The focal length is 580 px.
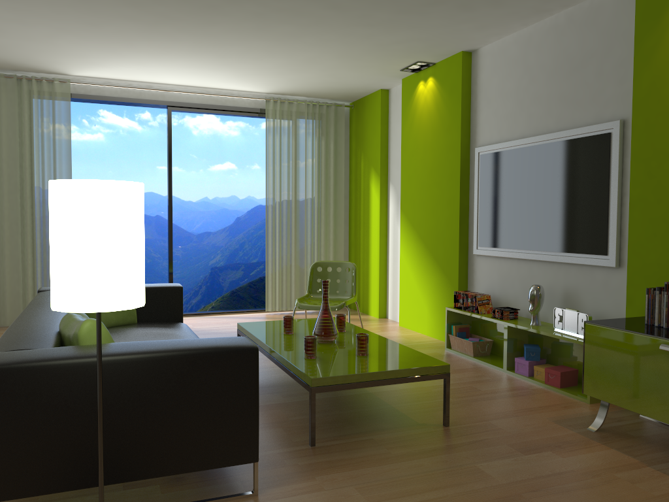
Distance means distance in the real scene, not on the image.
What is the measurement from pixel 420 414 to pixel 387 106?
4.17m

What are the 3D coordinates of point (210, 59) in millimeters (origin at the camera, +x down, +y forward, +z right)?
(-1797, 5449, -1164)

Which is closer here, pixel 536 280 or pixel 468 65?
pixel 536 280

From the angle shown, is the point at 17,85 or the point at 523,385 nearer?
the point at 523,385

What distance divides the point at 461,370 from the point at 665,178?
195 centimetres

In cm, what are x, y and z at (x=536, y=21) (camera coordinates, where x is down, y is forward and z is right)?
(-173, 435, 151)

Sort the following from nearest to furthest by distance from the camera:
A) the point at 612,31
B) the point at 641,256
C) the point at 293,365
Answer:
the point at 293,365
the point at 641,256
the point at 612,31

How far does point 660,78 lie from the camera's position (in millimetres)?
3318

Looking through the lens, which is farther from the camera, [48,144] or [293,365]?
[48,144]

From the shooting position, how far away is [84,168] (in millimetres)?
11888

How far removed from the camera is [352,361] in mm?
3217

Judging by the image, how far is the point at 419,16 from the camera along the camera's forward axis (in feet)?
14.0

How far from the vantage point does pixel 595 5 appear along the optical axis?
387 cm

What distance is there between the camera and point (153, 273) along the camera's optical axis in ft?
41.3

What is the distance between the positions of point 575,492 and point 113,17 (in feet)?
14.0

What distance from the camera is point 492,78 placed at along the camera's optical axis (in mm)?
4885

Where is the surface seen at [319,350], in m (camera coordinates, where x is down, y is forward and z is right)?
(0.60, 3.49, -0.09)

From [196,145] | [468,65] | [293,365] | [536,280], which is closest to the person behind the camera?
[293,365]

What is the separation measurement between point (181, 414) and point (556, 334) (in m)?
2.64

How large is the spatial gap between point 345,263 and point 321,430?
2387 mm

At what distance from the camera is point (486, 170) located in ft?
16.2

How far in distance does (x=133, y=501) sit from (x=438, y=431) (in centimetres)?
157

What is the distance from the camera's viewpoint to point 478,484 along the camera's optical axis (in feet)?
8.17
